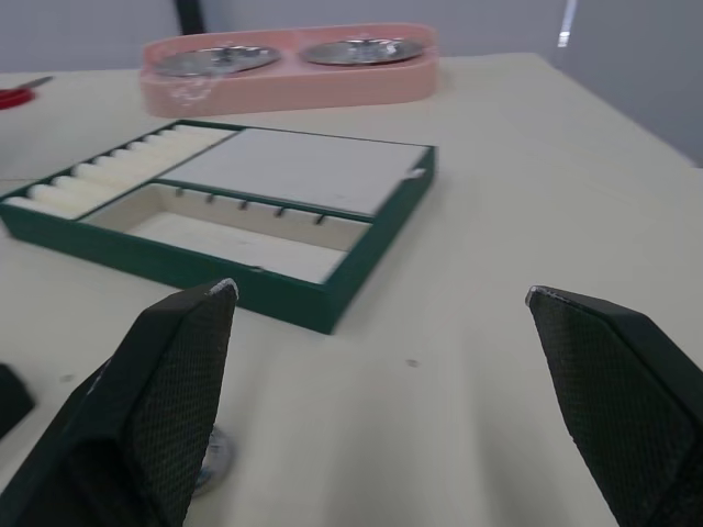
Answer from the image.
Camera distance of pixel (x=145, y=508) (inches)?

Roughly 2.4 inches from the viewpoint.

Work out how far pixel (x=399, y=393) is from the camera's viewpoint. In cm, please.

Maybe 15.2 centimeters.

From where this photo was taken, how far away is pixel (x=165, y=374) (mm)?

About 64 millimeters from the camera.

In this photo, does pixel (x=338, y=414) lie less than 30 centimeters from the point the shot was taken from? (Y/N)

Y

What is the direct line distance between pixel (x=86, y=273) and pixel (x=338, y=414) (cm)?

Straight line: 16.3 centimeters.

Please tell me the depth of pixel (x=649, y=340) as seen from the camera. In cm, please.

That's 6.9 centimeters.

